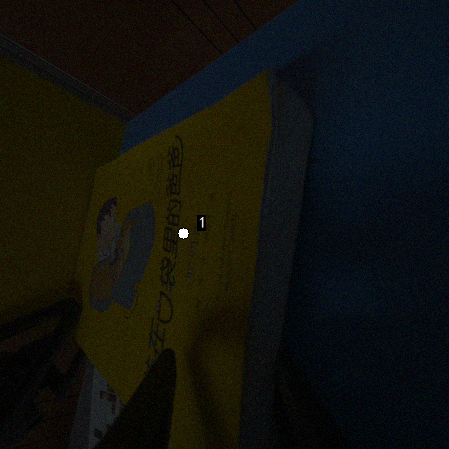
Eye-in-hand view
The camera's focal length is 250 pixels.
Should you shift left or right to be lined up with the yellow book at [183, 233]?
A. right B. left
B. left
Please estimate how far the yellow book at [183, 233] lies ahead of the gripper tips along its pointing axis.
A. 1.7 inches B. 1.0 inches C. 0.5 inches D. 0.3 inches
A. 1.7 inches
